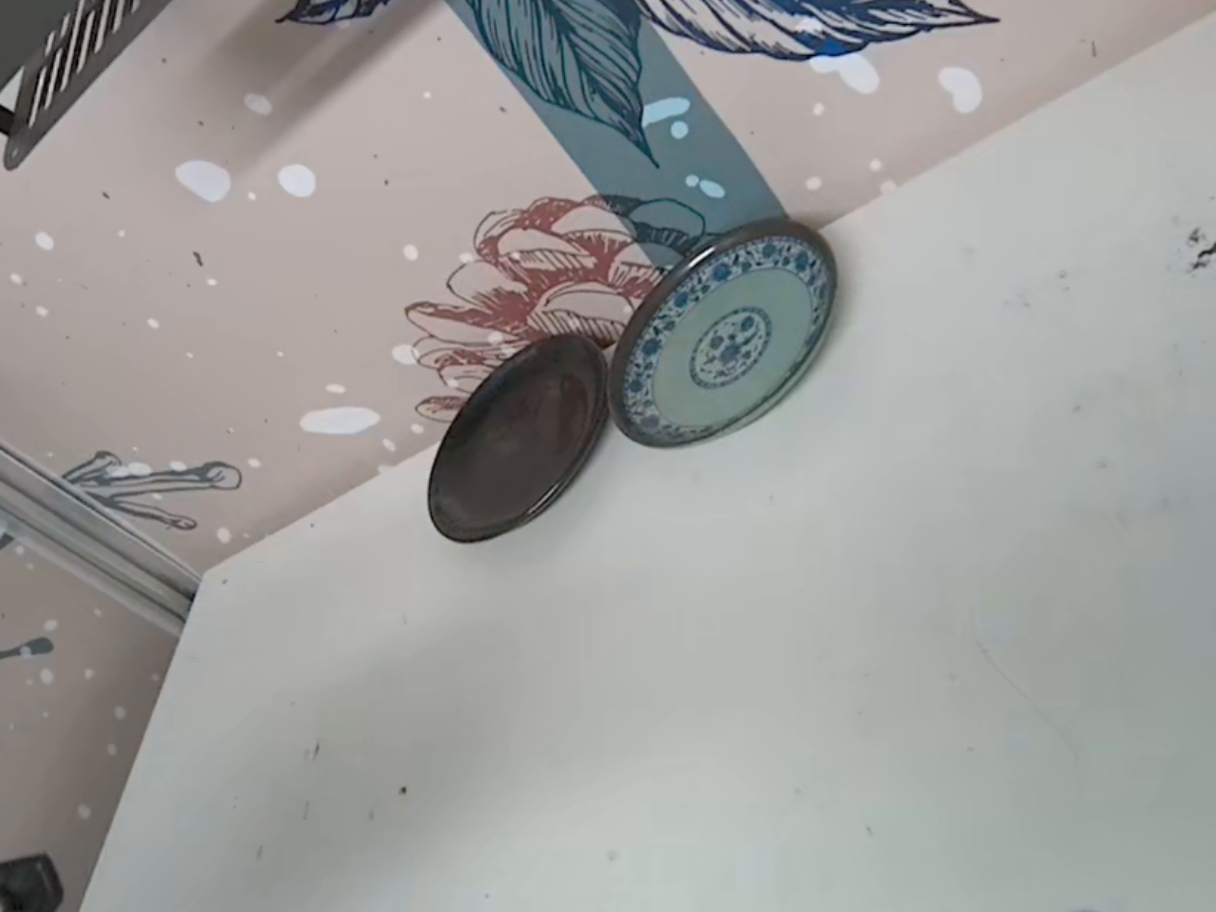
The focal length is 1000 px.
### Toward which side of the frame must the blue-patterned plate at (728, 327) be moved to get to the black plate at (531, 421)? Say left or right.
left

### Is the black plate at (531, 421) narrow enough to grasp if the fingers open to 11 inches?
yes

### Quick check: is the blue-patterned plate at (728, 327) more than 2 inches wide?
yes

